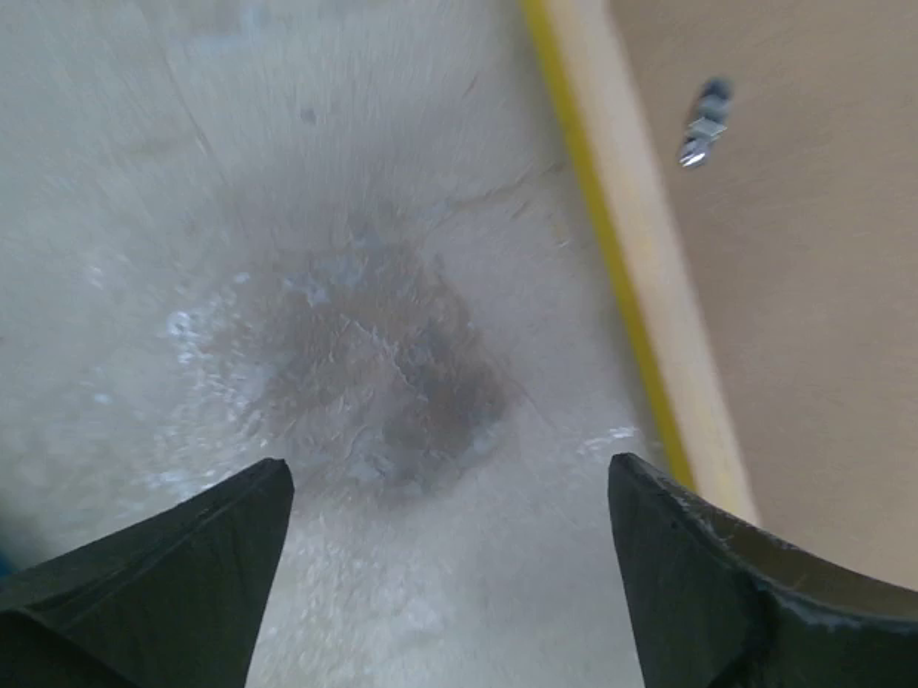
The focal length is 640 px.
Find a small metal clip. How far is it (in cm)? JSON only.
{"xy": [707, 126], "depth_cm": 17.4}
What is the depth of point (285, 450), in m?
0.180
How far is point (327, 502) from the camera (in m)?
0.184
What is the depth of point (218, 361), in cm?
17.3
